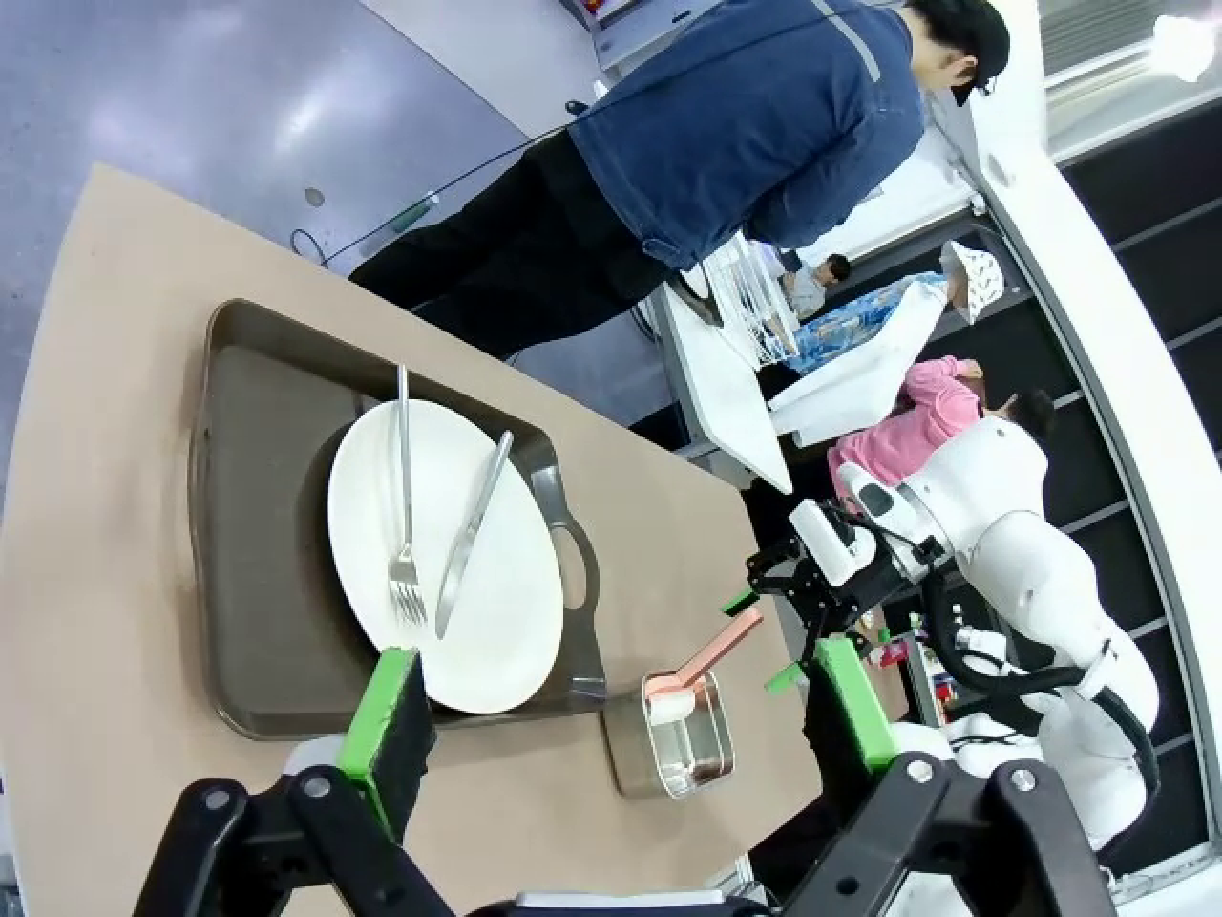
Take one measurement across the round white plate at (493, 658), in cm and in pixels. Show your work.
Physical span ≈ 24.9 cm
Edge pixels: (371, 411), (517, 703)
Apparent span = √((517 − 371)² + (703 − 411)²) = 326 px
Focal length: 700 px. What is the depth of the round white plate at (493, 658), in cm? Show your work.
Distance = focal length × physical span / apparent span = 700 × 24.9 / 326 = 53.5 cm
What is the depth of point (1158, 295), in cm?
314.0
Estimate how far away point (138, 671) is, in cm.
29.4
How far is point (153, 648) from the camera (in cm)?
30.7
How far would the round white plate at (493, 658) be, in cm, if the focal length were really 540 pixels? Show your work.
Distance = focal length × physical span / apparent span = 540 × 24.9 / 326 = 41.2 cm
